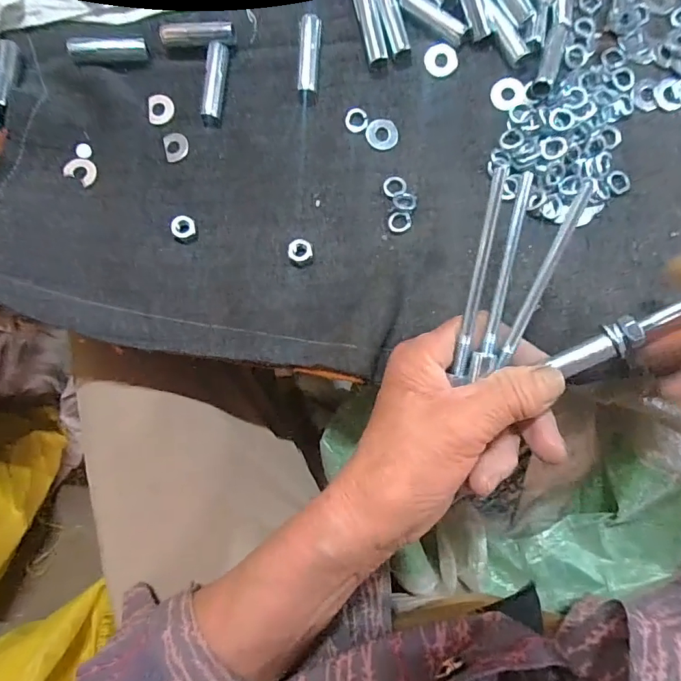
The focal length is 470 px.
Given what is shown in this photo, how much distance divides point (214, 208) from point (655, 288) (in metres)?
0.253

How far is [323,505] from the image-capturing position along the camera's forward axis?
0.705ft

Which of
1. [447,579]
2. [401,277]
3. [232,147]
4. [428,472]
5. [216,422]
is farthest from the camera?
[447,579]

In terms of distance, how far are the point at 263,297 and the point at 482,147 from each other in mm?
155

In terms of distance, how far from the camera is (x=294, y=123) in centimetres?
28.0

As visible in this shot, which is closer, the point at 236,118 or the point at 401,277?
the point at 401,277

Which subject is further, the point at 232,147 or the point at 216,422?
the point at 216,422

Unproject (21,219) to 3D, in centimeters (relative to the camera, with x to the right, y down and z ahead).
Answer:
(-18.3, -6.9, 26.9)

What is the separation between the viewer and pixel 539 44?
0.270 m

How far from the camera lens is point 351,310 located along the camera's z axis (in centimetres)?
25.7

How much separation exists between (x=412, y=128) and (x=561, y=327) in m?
0.144

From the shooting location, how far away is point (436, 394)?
0.213m

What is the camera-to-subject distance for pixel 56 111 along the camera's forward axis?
0.281 metres

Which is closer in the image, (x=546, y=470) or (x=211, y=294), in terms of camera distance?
(x=211, y=294)

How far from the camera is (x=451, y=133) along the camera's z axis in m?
0.278

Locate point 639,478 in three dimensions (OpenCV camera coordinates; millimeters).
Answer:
(205, 95, 322)

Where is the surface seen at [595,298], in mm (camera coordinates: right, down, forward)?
(142, -23, 262)

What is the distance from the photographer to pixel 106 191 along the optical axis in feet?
0.910

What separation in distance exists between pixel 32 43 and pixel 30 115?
0.185ft

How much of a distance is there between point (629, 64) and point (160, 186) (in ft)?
0.932

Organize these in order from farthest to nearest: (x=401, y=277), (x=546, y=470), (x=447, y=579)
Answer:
(x=546, y=470), (x=447, y=579), (x=401, y=277)

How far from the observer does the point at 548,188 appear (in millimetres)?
268

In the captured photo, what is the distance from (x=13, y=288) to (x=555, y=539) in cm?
39.7
